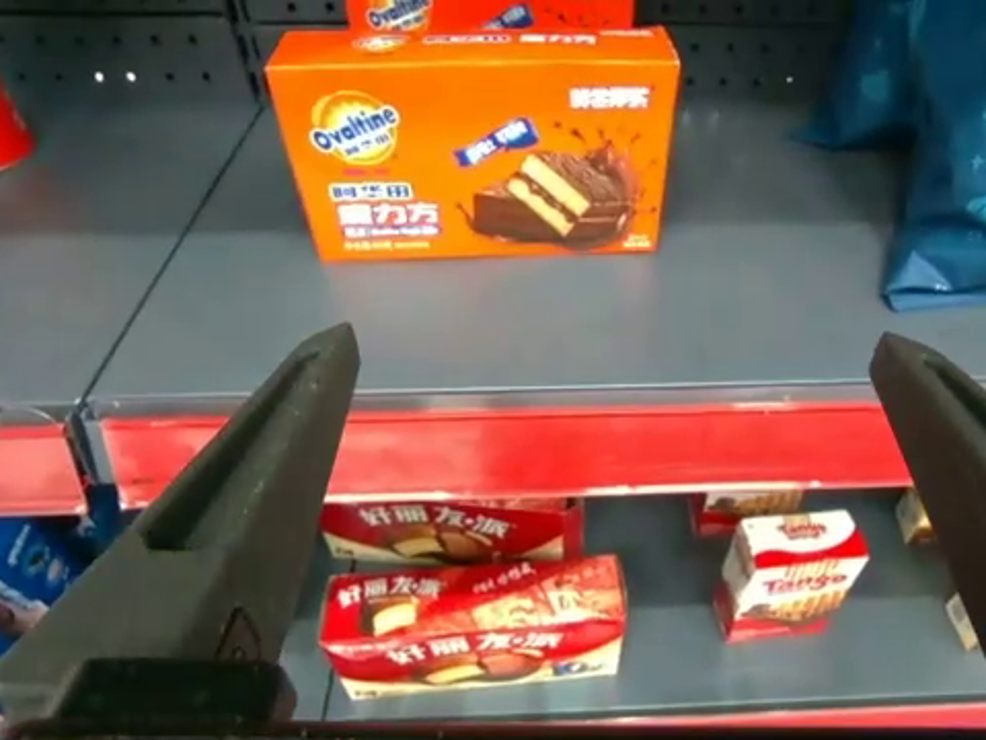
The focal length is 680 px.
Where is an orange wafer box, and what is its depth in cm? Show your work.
Pixel: (477, 142)
Edges: (286, 146), (669, 143)
Size in pixels = sqrt((669 - 286)^2 + (146 - 143)^2) = 383 px
Actual size ≈ 17.7 cm
Distance from the camera = focal length * actual size / size in pixels = 680 * 17.7 / 383 = 31.4 cm
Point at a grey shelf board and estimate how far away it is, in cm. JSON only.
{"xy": [888, 658], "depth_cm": 62.6}
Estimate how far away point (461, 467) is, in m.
0.291
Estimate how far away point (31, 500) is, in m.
0.283
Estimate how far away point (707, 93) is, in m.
0.506
